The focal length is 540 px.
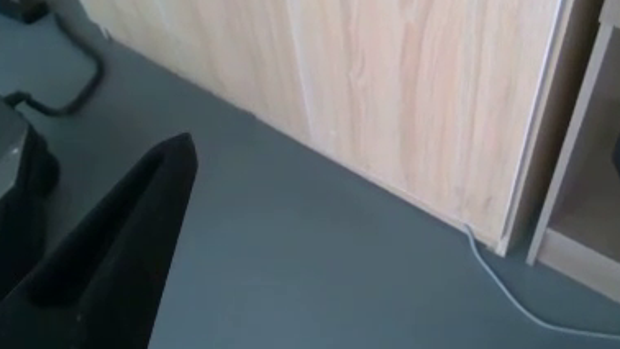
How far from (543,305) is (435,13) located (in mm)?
538

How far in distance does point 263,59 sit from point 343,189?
29.2 cm

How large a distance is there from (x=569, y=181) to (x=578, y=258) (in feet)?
0.453

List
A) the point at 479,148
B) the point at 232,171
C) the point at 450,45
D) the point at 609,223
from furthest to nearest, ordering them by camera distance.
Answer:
the point at 232,171 > the point at 609,223 > the point at 479,148 > the point at 450,45

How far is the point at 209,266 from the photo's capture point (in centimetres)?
101.4

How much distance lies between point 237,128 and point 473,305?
610mm

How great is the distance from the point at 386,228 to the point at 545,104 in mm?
416

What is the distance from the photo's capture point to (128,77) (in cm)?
131.4

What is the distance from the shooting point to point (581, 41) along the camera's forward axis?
0.634m

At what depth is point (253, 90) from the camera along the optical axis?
1087 mm

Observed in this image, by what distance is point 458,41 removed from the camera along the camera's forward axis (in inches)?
26.83

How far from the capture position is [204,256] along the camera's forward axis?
3.368 feet

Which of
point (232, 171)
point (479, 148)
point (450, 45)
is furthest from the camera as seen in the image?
point (232, 171)

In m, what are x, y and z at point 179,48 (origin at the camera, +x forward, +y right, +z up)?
(1.174, -0.276, 0.270)

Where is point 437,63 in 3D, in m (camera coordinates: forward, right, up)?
(0.729, 0.176, 0.153)

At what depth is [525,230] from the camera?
94.1 cm

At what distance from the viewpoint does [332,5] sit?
0.785m

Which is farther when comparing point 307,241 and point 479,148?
point 307,241

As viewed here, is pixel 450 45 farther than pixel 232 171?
No

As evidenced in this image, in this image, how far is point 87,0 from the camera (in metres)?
1.315

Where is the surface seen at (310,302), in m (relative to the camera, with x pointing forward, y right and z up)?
(0.947, 0.003, -0.224)

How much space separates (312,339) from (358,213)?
9.89 inches

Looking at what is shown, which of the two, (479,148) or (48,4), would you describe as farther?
(48,4)
